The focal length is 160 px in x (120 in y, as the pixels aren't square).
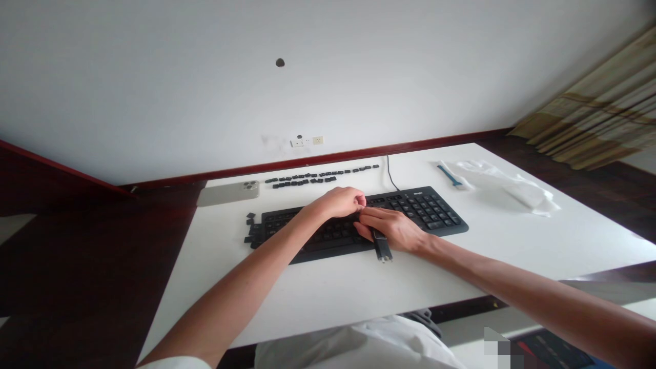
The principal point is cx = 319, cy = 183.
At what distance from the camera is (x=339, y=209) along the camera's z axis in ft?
0.900

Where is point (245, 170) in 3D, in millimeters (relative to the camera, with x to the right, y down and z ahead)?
(-658, -155, 1419)

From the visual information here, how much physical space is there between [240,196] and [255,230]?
14.5 centimetres

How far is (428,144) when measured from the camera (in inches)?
60.93

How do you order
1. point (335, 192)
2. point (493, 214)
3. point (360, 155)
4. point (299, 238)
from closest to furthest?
point (299, 238)
point (335, 192)
point (493, 214)
point (360, 155)

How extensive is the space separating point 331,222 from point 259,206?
194mm

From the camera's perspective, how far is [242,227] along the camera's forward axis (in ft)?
1.184

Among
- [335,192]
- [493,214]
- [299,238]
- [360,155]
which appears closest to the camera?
[299,238]

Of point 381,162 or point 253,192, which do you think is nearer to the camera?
point 253,192

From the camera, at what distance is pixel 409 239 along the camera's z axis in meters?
0.268

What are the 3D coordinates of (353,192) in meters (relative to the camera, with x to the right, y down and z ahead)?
(0.069, 0.024, 0.319)

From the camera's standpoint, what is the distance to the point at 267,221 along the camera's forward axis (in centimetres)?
36.1

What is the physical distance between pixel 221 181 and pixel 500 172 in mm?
784

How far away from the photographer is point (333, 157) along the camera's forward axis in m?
1.430

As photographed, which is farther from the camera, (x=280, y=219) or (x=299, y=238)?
(x=280, y=219)

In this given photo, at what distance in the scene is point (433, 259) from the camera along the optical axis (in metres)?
0.268

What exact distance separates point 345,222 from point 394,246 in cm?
10.5

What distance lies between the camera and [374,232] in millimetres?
276

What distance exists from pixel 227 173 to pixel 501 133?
8.934 feet

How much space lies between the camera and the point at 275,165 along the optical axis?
140.9 centimetres

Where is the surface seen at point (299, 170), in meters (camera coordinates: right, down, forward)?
(-0.060, -0.052, 0.482)

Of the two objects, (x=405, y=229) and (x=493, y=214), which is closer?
(x=405, y=229)

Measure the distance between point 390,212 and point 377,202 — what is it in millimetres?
93
